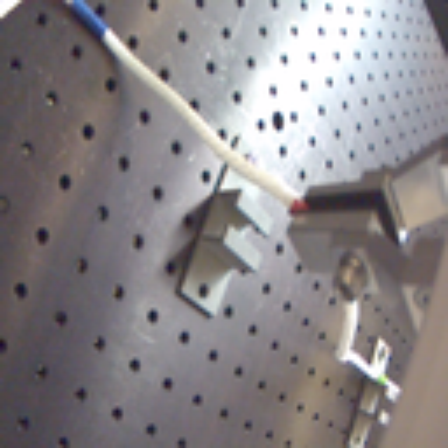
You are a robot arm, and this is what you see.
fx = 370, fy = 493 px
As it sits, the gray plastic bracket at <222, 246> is 2.9 centimeters tall.
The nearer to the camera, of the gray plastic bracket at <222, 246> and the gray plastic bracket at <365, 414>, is the gray plastic bracket at <222, 246>.
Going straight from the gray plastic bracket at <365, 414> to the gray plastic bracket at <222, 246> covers 23.2 centimeters.
